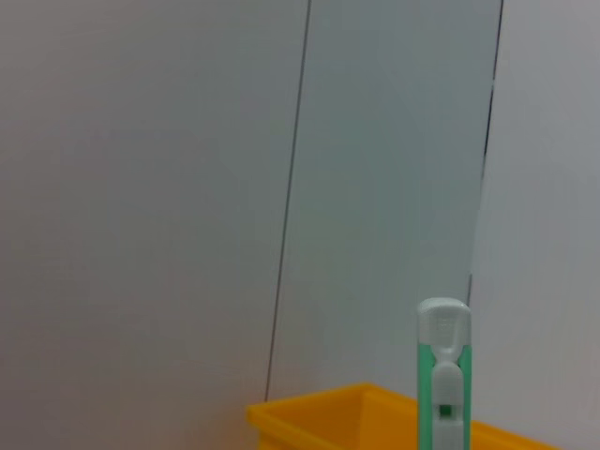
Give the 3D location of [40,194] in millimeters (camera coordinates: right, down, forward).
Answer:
(-140, -18, 319)

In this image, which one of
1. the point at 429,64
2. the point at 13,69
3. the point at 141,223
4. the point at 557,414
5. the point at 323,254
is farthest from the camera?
the point at 557,414

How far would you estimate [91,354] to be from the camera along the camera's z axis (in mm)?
351

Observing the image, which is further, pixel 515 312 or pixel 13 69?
pixel 515 312

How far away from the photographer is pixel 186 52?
0.383 metres

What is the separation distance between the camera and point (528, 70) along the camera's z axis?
76.6cm

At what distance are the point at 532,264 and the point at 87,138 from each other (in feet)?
2.005

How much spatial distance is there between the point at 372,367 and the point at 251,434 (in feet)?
0.600

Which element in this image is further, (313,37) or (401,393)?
(401,393)

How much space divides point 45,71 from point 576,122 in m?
0.648

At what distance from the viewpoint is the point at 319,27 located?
18.97 inches

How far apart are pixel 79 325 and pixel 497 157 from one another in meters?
0.620

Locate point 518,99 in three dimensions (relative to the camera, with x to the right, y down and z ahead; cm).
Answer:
(30.1, -17.1, 77.2)

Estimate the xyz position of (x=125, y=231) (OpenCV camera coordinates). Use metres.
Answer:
(-0.106, 0.002, 0.360)

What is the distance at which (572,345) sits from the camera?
72.5 cm

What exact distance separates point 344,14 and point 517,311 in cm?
46.8

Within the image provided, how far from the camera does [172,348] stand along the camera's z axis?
1.295ft

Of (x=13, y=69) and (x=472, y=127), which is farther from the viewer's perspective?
(x=472, y=127)

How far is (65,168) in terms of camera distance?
12.90 inches

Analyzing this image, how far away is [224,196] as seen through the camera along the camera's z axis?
0.418 m

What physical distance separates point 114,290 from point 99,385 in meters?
0.060

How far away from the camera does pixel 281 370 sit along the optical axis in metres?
0.484

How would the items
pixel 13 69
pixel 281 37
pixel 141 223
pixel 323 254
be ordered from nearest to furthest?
pixel 13 69 < pixel 141 223 < pixel 281 37 < pixel 323 254
